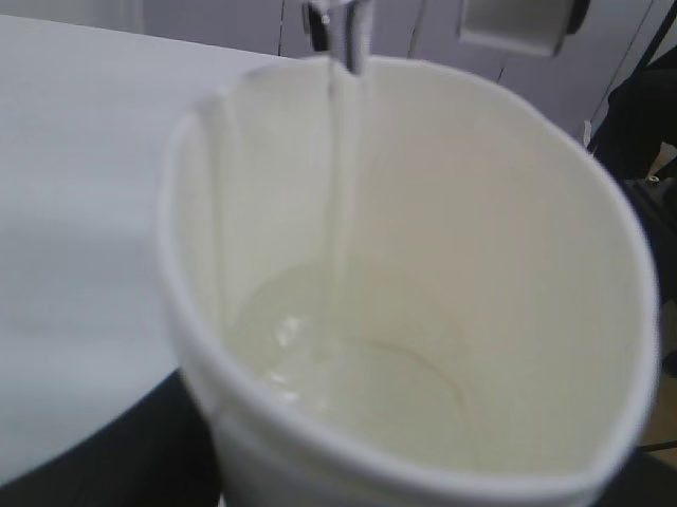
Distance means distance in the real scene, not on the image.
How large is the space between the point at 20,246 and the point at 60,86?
16.6 cm

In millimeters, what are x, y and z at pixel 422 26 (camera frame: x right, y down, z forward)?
(245, -613, 1530)

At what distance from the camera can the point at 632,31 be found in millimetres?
1475

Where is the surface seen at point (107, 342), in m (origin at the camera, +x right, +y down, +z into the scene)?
(-0.092, 0.043, 0.209)

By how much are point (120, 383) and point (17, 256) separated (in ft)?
0.287

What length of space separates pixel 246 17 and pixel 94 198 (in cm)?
123.1

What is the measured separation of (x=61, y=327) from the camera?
21.1cm

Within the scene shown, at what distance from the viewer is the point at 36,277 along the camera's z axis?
0.749 feet

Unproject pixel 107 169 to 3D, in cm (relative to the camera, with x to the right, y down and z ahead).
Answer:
(-13.1, -3.8, 29.6)

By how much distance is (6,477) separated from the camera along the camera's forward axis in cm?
16.2

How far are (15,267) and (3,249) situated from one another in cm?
1.4

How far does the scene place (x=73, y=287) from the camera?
22.8 centimetres

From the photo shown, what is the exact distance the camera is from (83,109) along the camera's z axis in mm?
342

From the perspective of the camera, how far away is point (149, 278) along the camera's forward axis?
23.9 cm

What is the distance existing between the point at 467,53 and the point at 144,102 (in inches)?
54.63

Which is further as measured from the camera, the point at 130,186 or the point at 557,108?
the point at 557,108

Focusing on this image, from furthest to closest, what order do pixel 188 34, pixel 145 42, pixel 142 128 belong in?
pixel 188 34 → pixel 145 42 → pixel 142 128

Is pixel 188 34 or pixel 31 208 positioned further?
pixel 188 34

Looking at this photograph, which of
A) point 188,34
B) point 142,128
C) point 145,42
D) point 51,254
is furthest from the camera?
point 188,34

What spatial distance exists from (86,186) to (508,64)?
1503 millimetres

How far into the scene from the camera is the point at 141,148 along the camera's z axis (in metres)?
0.318

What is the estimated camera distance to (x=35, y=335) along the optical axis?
0.206 m

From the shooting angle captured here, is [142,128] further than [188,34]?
No
